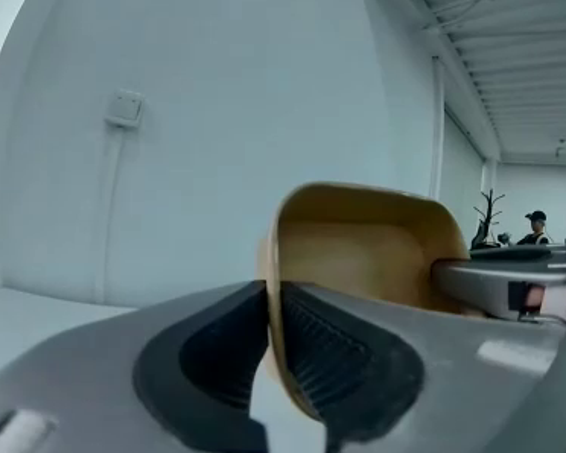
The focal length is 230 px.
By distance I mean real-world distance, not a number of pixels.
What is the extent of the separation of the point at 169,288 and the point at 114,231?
0.217m

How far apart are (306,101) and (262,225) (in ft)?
1.546

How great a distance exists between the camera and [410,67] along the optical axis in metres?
1.151

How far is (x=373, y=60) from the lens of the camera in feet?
3.001

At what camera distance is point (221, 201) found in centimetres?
64.7

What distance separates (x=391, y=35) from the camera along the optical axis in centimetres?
98.4

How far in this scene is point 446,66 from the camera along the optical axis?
4.746ft

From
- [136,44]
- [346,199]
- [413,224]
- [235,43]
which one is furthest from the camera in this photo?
[235,43]

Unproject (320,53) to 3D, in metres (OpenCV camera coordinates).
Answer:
(0.157, -0.661, 0.722)

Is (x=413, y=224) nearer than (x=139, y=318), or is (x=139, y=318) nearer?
(x=139, y=318)

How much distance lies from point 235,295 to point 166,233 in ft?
1.846

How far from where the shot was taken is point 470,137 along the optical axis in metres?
2.737

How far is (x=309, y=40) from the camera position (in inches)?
26.67

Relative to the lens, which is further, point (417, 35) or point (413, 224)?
point (417, 35)

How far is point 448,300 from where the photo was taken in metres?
0.175

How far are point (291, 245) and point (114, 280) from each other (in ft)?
1.951

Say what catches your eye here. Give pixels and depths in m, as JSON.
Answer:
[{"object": "container", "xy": [365, 240], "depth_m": 0.173}]

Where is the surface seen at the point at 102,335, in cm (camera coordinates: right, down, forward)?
(-5.2, 3.5, 5.7)
